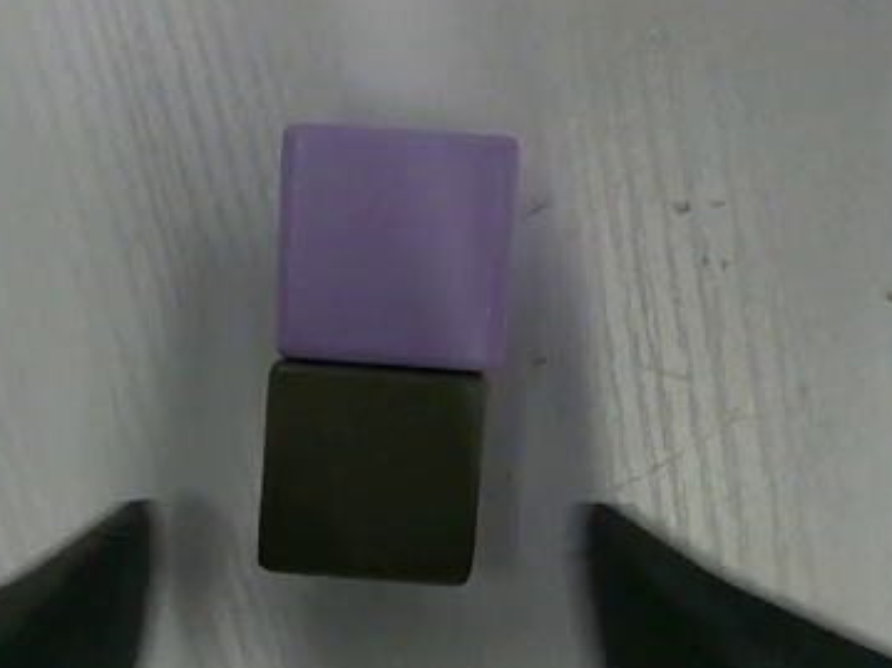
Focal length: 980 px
Determine whether the gripper is lined up with the purple cube at (393,217) to a tolerance of 3 centimeters. no
